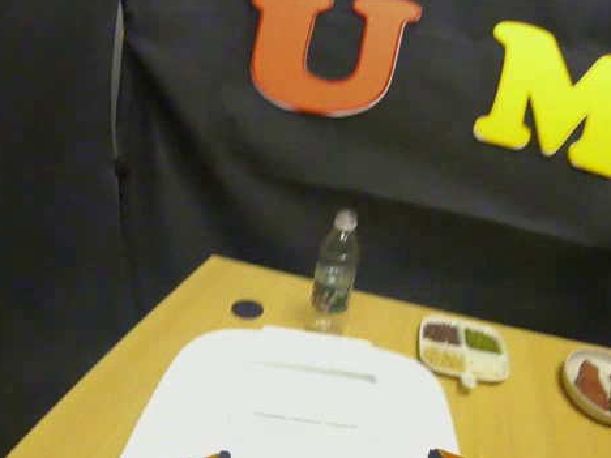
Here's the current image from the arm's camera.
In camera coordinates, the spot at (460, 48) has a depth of 675 millimeters.
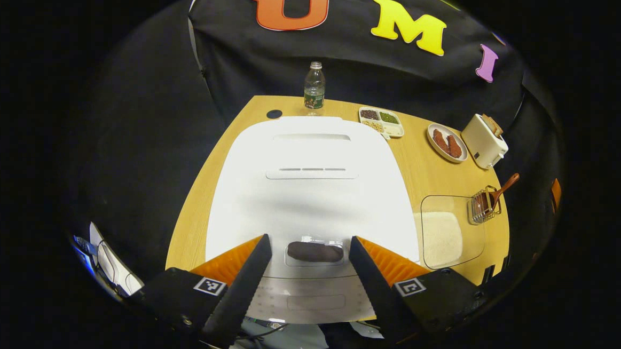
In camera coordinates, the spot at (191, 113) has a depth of 584 millimeters.
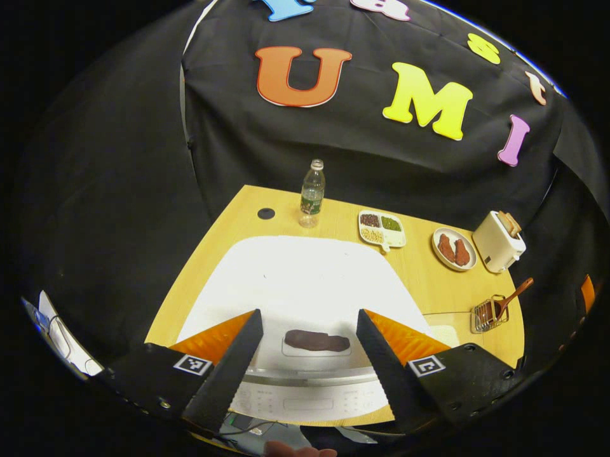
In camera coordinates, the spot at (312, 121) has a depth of 600 millimeters.
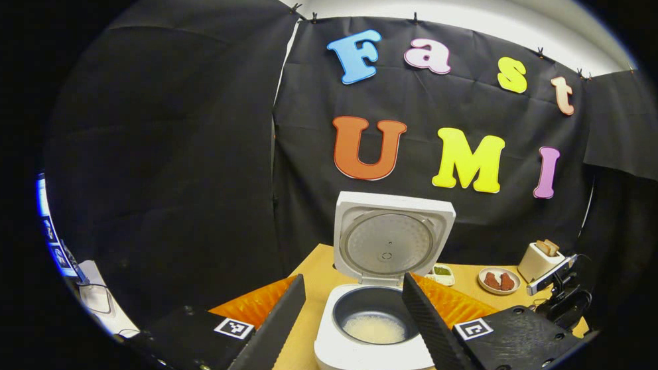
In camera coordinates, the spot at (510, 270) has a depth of 582 millimeters.
